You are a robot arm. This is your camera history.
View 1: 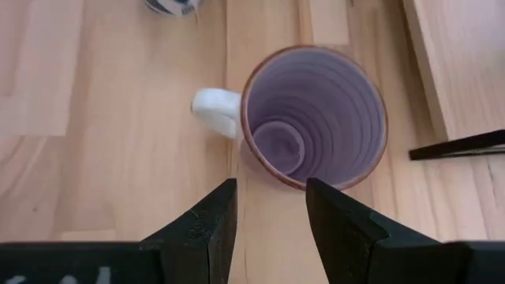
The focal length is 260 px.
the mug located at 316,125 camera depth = 8 inches
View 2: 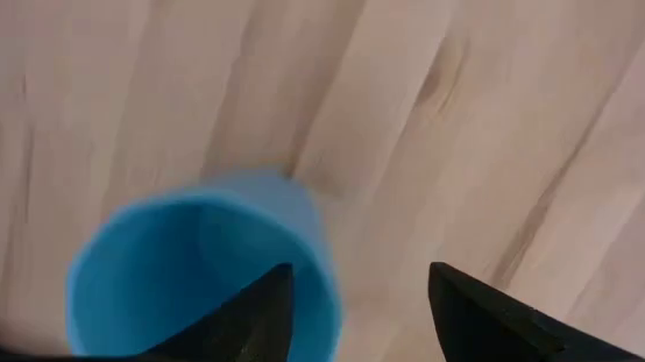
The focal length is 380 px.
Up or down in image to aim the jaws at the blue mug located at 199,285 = down
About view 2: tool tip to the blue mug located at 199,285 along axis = 3 inches
